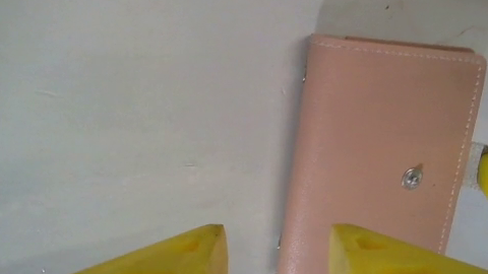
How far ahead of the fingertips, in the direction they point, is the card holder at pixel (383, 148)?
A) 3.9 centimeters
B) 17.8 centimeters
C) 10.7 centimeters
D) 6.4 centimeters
D
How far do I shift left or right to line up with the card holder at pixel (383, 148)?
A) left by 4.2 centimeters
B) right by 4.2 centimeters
B
